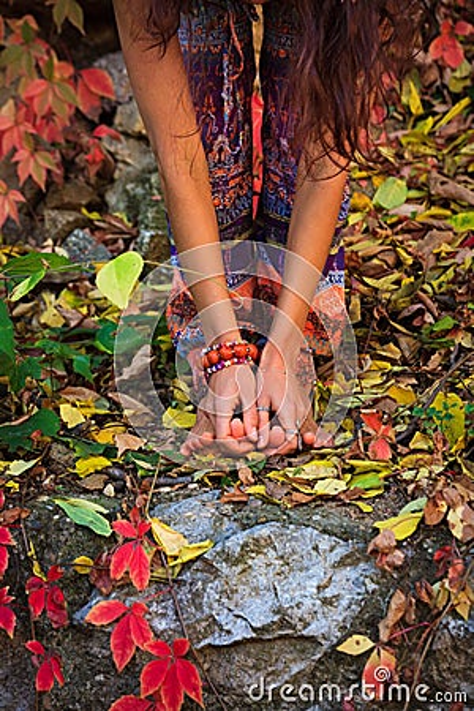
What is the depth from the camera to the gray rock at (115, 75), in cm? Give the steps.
Edge pixels: (106, 54), (120, 103)
Actual size across the view ≈ 8.1 cm
Size in pixels = √((120 - 106)² + (103 - 54)²) = 51 px
Focal length ≈ 1660 px
Distance from the camera = focal length × actual size / size in pixels = 1660 × 8.1 / 51 = 263.6 cm
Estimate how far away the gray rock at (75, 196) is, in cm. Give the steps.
Edge pixels: (45, 197), (99, 199)
Actual size across the view ≈ 8.3 cm
Size in pixels = √((99 - 45)² + (199 - 197)²) = 54 px
Distance from the camera = focal length × actual size / size in pixels = 1660 × 8.3 / 54 = 255.1 cm
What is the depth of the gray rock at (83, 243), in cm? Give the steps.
Edge pixels: (62, 247), (106, 247)
Actual size across the view ≈ 6.5 cm
Size in pixels = 106 - 62 = 44 px
Distance from the camera = focal length × actual size / size in pixels = 1660 × 6.5 / 44 = 245.2 cm
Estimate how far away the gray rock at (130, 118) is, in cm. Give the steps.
Edge pixels: (134, 100), (134, 136)
Actual size across the view ≈ 5.8 cm
Size in pixels = 136 - 100 = 36 px
Distance from the camera = focal length × actual size / size in pixels = 1660 × 5.8 / 36 = 267.4 cm
